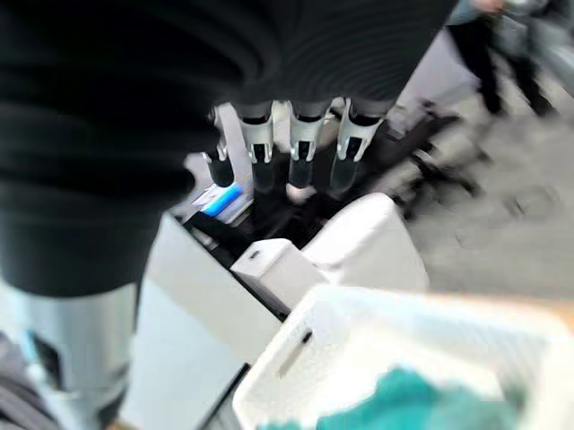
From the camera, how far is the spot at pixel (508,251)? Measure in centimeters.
107.8
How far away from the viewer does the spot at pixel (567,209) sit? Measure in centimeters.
105.0
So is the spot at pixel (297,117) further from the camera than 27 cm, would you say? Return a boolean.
false
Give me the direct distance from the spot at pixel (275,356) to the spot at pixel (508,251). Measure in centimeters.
110.3
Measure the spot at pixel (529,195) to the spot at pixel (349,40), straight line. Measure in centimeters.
156.2
